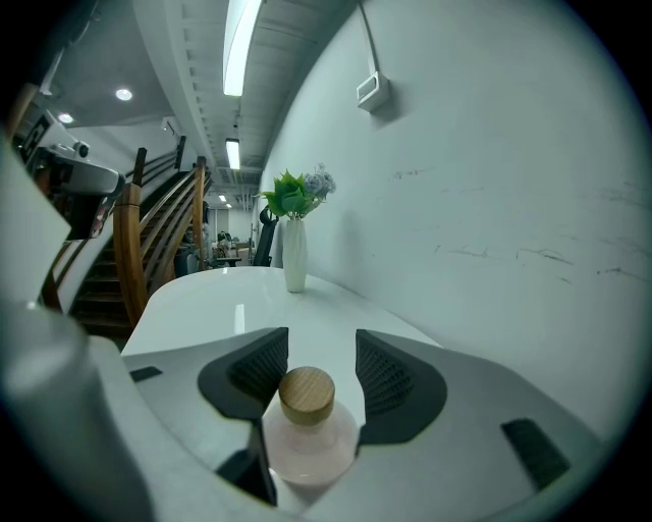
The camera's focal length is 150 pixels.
**Question:** Next: pixel (x=404, y=167) or pixel (x=290, y=254), which is closer to the camera?
**Answer:** pixel (x=404, y=167)

**Question:** Say the depth of pixel (x=333, y=208). (Unit: millimeters)
**Answer:** 547

**Question:** Compared with pixel (x=225, y=246), is pixel (x=318, y=171) farther from the camera? Write 1 for yes and 0 for no.
**Answer:** 0

**Question:** Is pixel (x=396, y=237) nearer than 190 mm to the camera or not? Write 1 for yes and 0 for no.
**Answer:** 0

**Question:** Determine whether pixel (x=222, y=190) is positioned at a distance of less than 1000 mm from the camera. Write 1 for yes and 0 for no.
**Answer:** 0

**Question:** Measure pixel (x=404, y=167) to pixel (x=222, y=190), straight line. (Unit: millimeters)
**Answer:** 4598

**Question:** I'd like to know the distance between pixel (x=225, y=246) and pixel (x=290, y=254). (Unit: millimeters)
**Answer:** 4379

